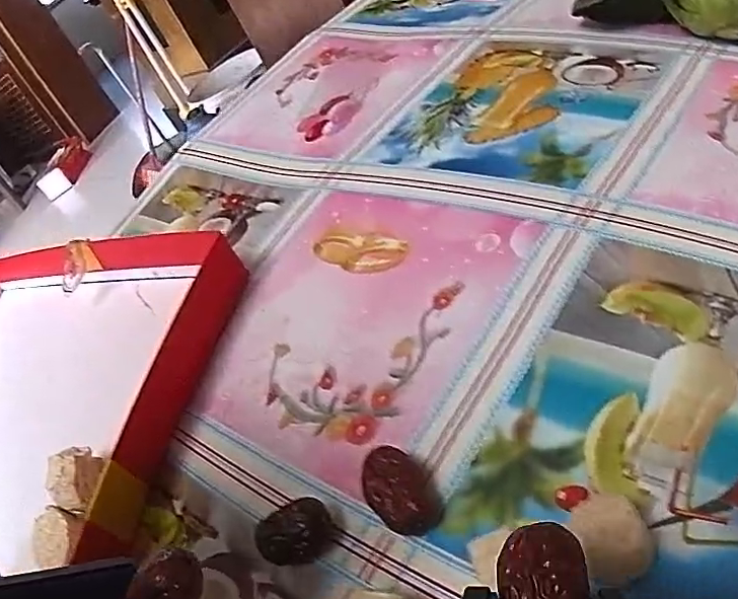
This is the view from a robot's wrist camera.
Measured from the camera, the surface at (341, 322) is 25 cm away.
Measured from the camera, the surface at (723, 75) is 26 cm away.
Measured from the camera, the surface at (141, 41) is 196 cm away.
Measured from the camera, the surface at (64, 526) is 22 cm away.
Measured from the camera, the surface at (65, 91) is 327 cm away.
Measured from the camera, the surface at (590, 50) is 32 cm away.
